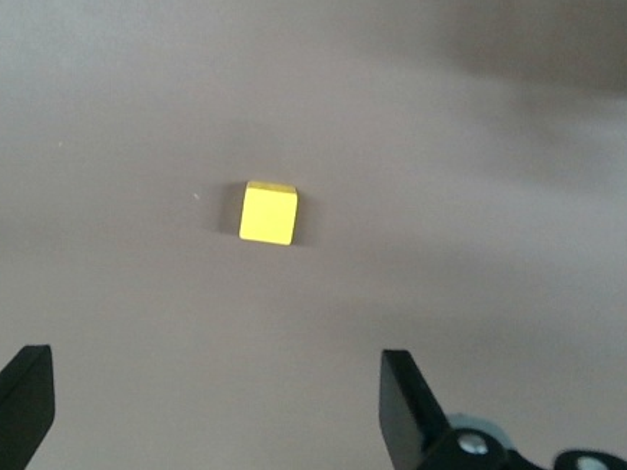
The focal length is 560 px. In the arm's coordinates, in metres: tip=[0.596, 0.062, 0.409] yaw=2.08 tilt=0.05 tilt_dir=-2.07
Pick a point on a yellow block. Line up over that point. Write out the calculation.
Yellow block: at (270, 205)
Going straight down, the gripper lands at: (253, 194)
Offset right in the image ≈ 0.016 m
Offset up in the image ≈ -0.010 m
Image right, in the arm's axes = (cos(yaw), sin(yaw)) = (cos(2.08), sin(2.08)) = (-0.487, 0.873)
Image up, in the arm's axes = (-sin(yaw), cos(yaw)) = (-0.873, -0.487)
Move = offset right × image right + offset up × image up = 0.016 × (-0.487, 0.873) + (-0.010) × (-0.873, -0.487) = (0.001, 0.019) m
Target = tip + move = (0.596, 0.062) + (0.001, 0.019) = (0.597, 0.081) m
Distance to move = √(0.001² + 0.019²) = 0.019 m
Lined up before the move (within 0.02 m)? 0.019 < 0.02, so yes
